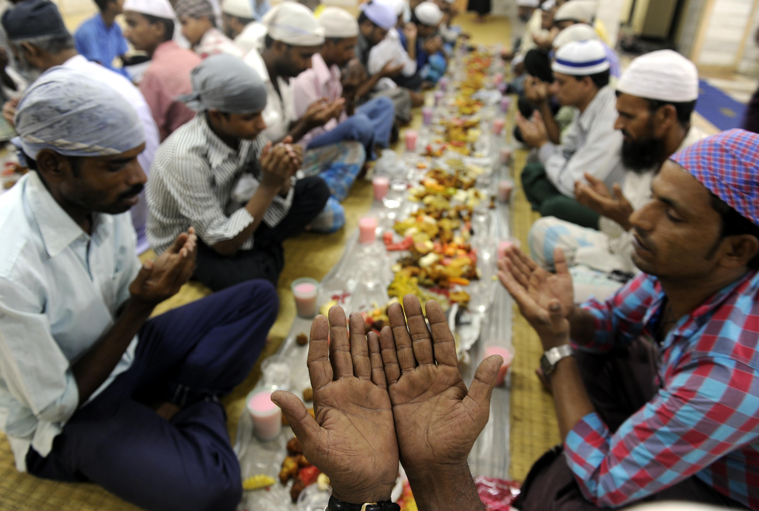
depth reading for the white prayer cap at (661, 77)	4.5 feet
the white dress shirt at (144, 120) depth (from camera)	5.2 feet
the point at (582, 70) distance from viewpoint	5.9 feet
far object the navy blue trousers at (363, 127) vs the white head scarf at (76, 118)	the navy blue trousers
